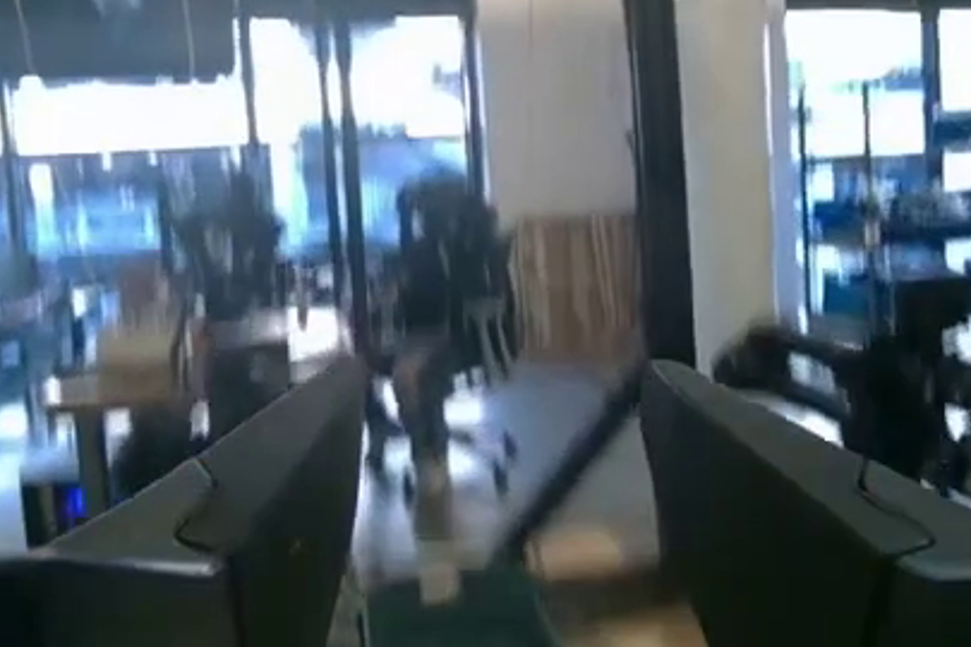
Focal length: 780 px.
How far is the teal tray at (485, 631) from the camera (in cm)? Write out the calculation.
Actual size: about 14.6 cm
Edge pixels: (365, 619), (545, 619)
Size in pixels = 545 - 365 = 180 px
Depth = focal length * actual size / size in pixels = 780 * 14.6 / 180 = 63.3 cm
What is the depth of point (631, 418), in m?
0.698
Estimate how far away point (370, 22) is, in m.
4.348
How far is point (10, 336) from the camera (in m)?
3.974
